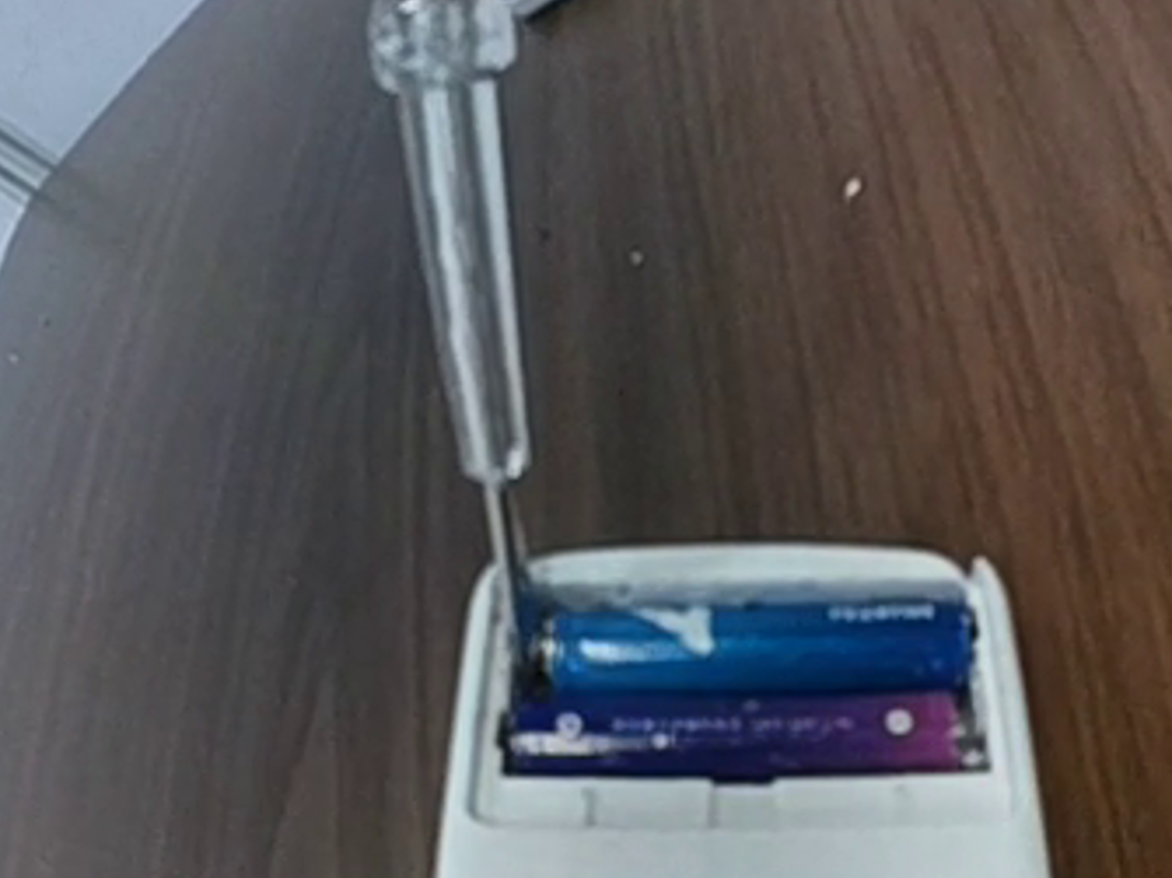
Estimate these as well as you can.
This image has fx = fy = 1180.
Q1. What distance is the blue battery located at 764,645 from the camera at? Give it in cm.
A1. about 11.2 centimetres

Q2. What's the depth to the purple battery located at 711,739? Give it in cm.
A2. about 10.6 centimetres

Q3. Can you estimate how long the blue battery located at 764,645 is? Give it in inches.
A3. about 1.7 inches

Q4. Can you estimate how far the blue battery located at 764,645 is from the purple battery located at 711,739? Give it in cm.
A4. about 1.1 centimetres

